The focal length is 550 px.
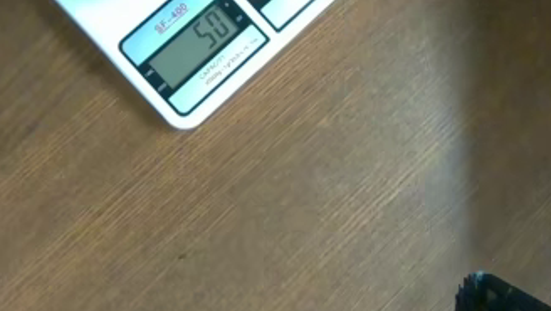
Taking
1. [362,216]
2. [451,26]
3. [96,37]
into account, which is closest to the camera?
[96,37]

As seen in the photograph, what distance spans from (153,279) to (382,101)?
16.7 cm

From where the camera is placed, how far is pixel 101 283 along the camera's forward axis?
0.296 m

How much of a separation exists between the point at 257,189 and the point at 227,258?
42mm

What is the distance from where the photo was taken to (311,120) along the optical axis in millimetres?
324

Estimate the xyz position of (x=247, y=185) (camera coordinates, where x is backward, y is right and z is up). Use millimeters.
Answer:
(-314, -17, -17)

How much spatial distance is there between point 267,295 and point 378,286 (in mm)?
62

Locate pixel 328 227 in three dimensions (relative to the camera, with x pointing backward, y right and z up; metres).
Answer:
(-0.318, 0.029, -0.040)

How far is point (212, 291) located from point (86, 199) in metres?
0.087

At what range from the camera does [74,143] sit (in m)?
0.303

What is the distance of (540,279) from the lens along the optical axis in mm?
331

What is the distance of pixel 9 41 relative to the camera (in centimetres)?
30.5

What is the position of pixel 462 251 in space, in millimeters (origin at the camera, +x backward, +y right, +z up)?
(-327, 104, -53)

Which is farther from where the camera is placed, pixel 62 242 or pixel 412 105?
pixel 412 105

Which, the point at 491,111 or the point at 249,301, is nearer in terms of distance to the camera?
the point at 249,301

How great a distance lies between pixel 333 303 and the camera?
12.33 inches

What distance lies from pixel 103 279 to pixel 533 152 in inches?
10.19

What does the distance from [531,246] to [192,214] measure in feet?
0.635

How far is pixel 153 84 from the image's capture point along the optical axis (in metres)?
0.296

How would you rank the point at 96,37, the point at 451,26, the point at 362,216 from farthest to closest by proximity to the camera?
the point at 451,26, the point at 362,216, the point at 96,37

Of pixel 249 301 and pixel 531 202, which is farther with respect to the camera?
pixel 531 202

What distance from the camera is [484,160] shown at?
33.6 centimetres

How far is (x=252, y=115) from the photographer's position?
32.0 centimetres
